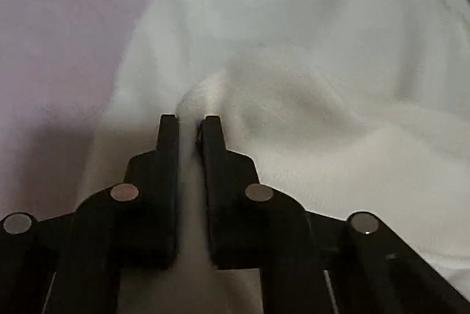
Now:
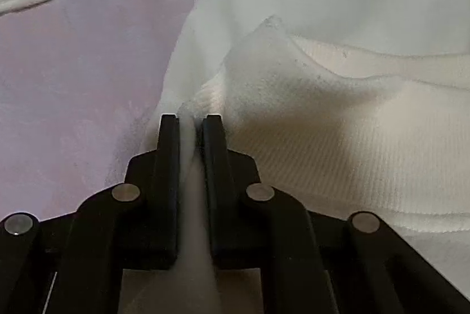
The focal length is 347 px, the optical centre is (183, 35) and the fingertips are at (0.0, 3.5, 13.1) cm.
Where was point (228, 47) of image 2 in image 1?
[178, 52]
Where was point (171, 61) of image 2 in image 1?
[125, 60]
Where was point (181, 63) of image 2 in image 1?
[134, 63]
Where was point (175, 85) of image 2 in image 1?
[126, 85]
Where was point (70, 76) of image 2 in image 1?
[13, 61]
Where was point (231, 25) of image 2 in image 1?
[182, 31]
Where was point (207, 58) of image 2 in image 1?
[158, 62]
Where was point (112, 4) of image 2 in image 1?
out of view
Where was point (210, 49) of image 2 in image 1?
[160, 52]
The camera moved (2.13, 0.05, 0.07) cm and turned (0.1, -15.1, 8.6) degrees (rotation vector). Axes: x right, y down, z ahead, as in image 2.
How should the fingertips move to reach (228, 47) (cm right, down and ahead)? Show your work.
In image 1: (178, 52)
Lens distortion: small
Corrected for the turn = (178, 52) rotated by (-0.1, 15.1, -8.6) degrees = (274, 47)
Parallax in x = 274 − 228 = 46 px
Pixels from centre = 274 − 183 = 91 px
Depth = (focal length × move right − pixels from centre × move ahead) / parallax = (347 × 2.13 − 91 × 0.07) / 46 = (739.11 − 6.37) / 46 = 732.74 / 46 = 15.9 cm
Right of the camera = (x − centre x) × depth / focal length = (228 − 183) × 15.9 / 347 = 2.1 cm
Down from the camera = (y − centre y) × depth / focal length = (47 − 35) × 15.9 / 347 = 0.5 cm
From the fingertips = (right, down, depth) − fingertips = (2.1, 0.5, 15.9) − (0.0, 3.5, 13.1) = (2.1, -3.0, 2.8) cm
Would the fingertips close on that exact spot? no
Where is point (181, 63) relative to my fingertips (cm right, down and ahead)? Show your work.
In image 1: (134, 63)
Lens distortion: small
Corrected for the turn = (134, 63) rotated by (-0.1, 15.1, -8.6) degrees = (230, 64)
Parallax in x = 230 − 181 = 49 px
Pixels from centre = 230 − 183 = 47 px
Depth = (focal length × move right − pixels from centre × move ahead) / parallax = (347 × 2.13 − 47 × 0.07) / 49 = (739.11 − 3.29) / 49 = 735.82 / 49 = 15.0 cm
Right of the camera = (x − centre x) × depth / focal length = (181 − 183) × 15.0 / 347 = -0.1 cm
Down from the camera = (y − centre y) × depth / focal length = (63 − 35) × 15.0 / 347 = 1.2 cm
From the fingertips = (right, down, depth) − fingertips = (-0.1, 1.2, 15.0) − (0.0, 3.5, 13.1) = (-0.1, -2.3, 1.9) cm
Would the fingertips close on that exact spot? no
